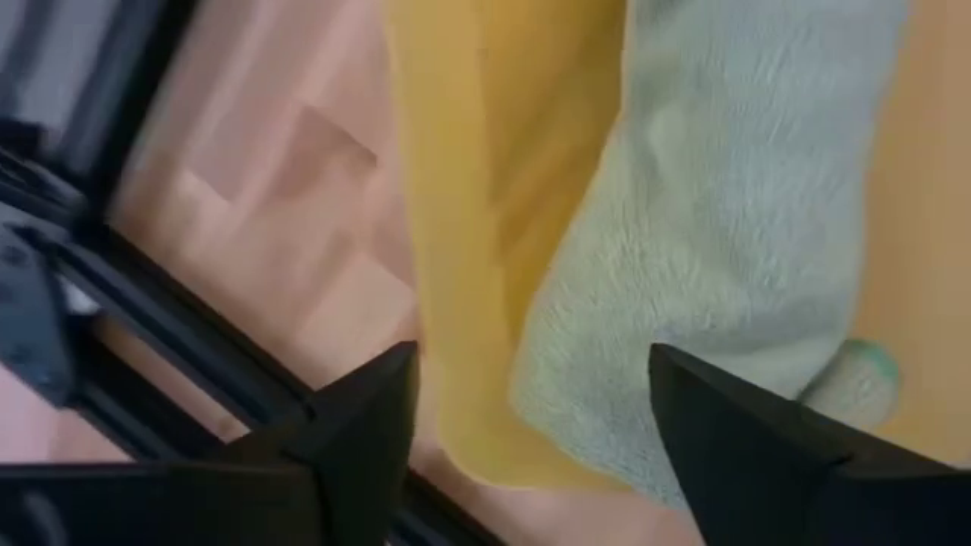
Operator: From the camera's view, does the basket @ x=455, y=228 sit to the right or to the left of the light green towel @ x=729, y=228?
Robot: left
Operator: Does sliding the basket @ x=455, y=228 across to the light green towel @ x=729, y=228 bring it closer to the camera or take it farther from the camera?
Robot: closer
